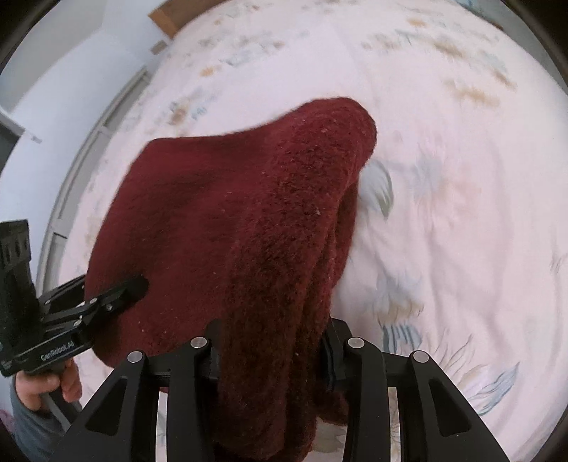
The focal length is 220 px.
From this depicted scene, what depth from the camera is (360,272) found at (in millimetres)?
161

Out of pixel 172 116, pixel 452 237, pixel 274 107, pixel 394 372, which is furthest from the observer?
pixel 172 116

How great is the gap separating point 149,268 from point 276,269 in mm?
142

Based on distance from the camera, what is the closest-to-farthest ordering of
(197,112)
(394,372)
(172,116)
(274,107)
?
1. (394,372)
2. (274,107)
3. (197,112)
4. (172,116)

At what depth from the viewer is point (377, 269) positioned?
15.8 cm

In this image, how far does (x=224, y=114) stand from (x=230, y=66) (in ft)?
0.817

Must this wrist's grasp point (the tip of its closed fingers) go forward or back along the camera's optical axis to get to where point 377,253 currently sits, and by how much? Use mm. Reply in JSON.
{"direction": "forward", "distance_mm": 32}

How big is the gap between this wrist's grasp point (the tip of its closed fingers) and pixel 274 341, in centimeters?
5.7

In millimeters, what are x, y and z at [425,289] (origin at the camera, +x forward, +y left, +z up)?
(136, -109, -35)

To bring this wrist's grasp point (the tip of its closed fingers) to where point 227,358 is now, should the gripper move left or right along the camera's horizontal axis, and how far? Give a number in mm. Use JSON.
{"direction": "left", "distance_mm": 20}

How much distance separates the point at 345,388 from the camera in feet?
0.214

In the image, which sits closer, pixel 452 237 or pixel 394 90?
pixel 452 237

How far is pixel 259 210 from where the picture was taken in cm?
8.8

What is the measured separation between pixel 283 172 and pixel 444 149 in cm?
17.8

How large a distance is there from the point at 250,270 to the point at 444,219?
0.524ft

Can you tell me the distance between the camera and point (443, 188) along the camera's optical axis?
0.147m

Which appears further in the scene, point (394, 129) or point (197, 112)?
point (197, 112)

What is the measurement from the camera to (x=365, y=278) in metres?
0.158

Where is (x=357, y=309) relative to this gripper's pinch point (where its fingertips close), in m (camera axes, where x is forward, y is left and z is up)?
(0.024, -0.057, -0.014)

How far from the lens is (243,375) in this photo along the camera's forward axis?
0.066 m

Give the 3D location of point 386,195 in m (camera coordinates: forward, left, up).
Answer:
(0.169, -0.090, 0.040)

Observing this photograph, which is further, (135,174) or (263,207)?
(135,174)

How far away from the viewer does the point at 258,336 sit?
0.239ft

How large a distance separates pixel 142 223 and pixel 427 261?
242 mm

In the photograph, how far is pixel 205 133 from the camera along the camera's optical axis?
304mm

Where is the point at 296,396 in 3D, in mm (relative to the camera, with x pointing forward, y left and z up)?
(72, -7, -62)

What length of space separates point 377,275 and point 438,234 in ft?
0.201
